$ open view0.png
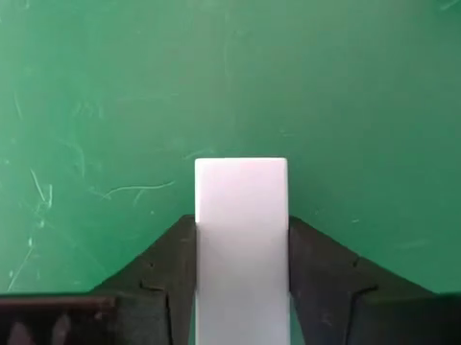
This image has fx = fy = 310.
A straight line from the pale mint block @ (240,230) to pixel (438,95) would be 0.082 meters long.
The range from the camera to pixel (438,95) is 0.109 meters.
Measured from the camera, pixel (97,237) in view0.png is 0.101 meters away.
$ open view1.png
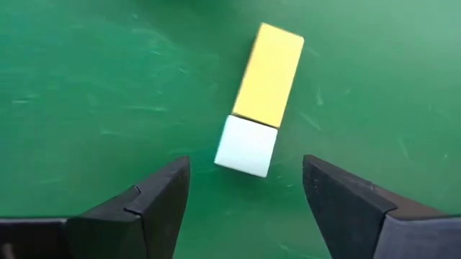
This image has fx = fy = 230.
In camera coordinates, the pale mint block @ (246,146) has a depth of 0.141 meters.
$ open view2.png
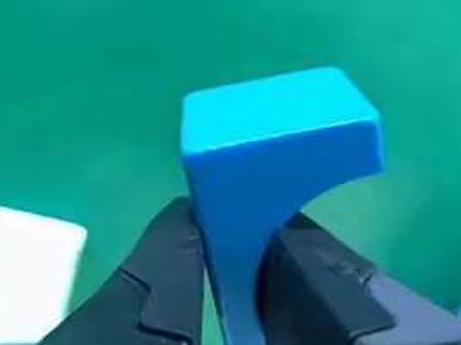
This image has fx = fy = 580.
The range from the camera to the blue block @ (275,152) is 0.088 meters.
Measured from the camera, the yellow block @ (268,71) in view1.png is 0.149 meters away.
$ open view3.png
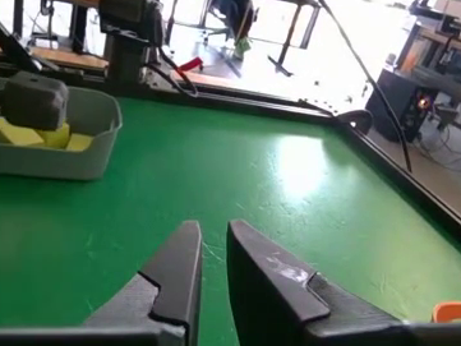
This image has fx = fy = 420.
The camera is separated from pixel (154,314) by 0.061 meters.
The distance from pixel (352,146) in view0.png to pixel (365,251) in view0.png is 0.035 meters.
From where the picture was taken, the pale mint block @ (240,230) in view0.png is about 0.091 meters away.
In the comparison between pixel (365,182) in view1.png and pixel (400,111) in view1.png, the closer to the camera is pixel (365,182) in view1.png.
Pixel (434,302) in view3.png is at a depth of 0.388 meters.
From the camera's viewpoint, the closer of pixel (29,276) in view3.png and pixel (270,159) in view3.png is pixel (29,276) in view3.png.
